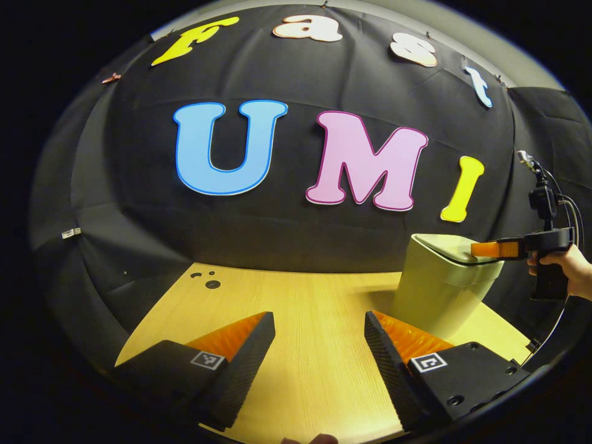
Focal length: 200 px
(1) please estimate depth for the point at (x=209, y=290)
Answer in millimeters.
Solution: 576 mm.
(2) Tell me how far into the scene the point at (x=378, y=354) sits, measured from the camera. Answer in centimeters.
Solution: 9.0 cm.
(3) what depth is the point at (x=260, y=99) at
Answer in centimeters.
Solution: 44.6 cm.
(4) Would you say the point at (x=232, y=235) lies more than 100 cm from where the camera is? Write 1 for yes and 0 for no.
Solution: 0
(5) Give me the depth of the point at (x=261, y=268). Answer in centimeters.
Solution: 71.1 cm.
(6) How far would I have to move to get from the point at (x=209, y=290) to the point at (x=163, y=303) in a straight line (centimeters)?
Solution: 17.4 cm.
